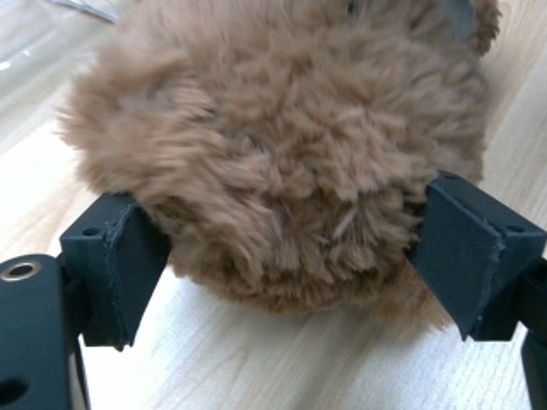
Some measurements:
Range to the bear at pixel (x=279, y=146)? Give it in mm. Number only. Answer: 92
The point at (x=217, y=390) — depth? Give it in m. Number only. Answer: 0.149
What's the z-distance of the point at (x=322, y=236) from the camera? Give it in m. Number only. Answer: 0.096
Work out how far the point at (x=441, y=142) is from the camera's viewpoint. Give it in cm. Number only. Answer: 9.9
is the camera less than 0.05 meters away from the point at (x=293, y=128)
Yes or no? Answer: No
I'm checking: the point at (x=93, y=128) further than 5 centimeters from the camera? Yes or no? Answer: Yes
